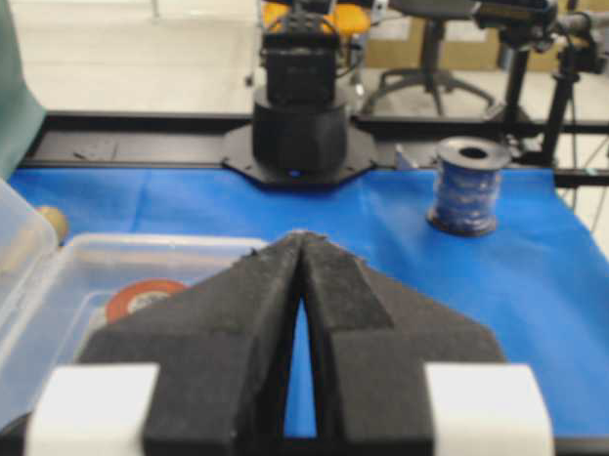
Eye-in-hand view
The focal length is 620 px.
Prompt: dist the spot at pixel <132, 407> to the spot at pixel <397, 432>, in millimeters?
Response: Approx. 32 millimeters

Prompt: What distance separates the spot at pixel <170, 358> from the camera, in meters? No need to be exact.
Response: Approx. 0.09 meters

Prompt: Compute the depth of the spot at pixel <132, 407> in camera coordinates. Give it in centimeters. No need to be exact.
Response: Approx. 8 centimeters

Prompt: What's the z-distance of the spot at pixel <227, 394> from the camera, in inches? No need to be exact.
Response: Approx. 3 inches

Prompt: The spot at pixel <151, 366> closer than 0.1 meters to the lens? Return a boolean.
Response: True

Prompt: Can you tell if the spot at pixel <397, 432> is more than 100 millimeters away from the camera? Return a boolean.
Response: False

